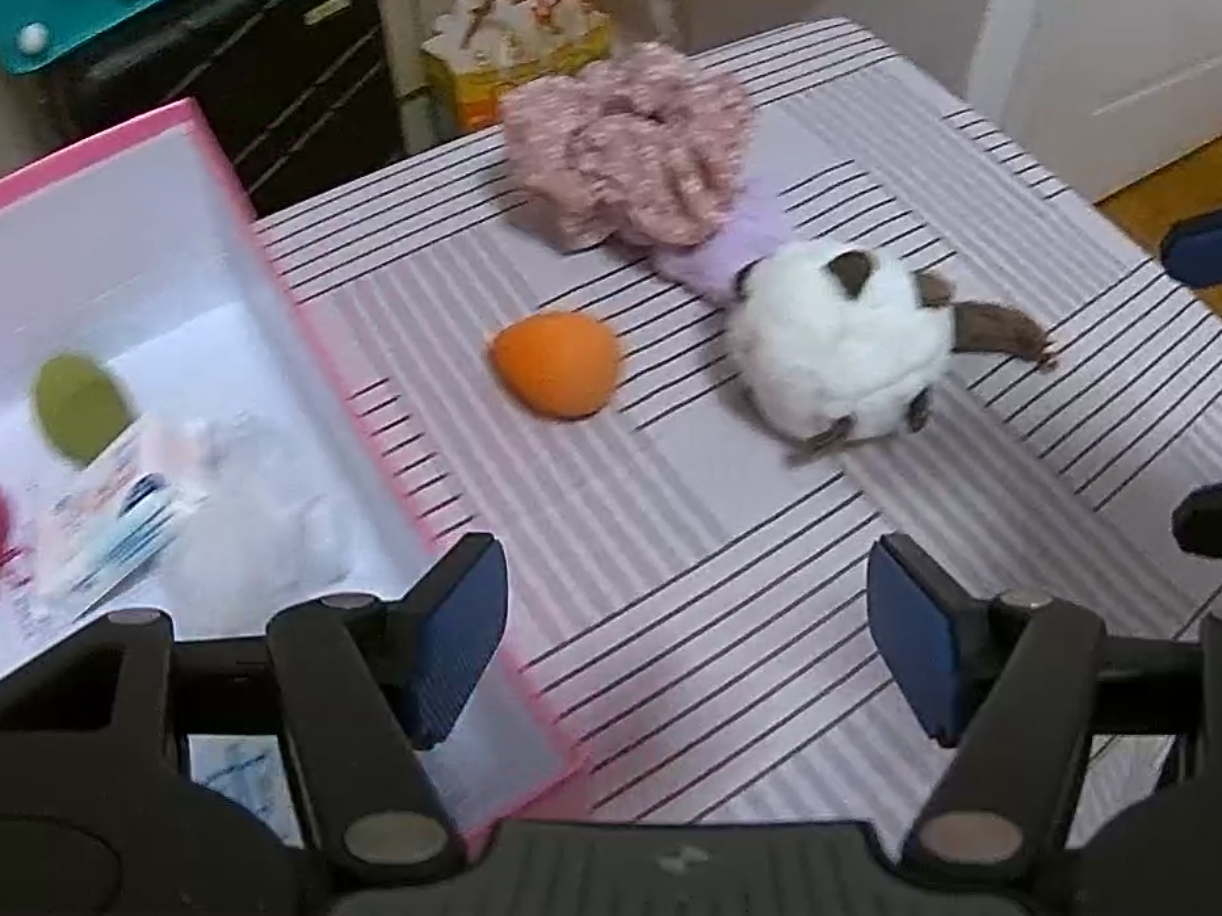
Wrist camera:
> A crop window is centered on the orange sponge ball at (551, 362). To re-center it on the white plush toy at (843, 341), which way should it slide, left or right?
right
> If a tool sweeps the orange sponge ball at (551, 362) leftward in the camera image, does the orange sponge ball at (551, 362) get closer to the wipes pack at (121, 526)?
yes
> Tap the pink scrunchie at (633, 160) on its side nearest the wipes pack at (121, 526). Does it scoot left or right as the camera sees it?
right
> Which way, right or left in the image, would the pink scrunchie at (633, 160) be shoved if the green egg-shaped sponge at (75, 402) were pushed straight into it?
right
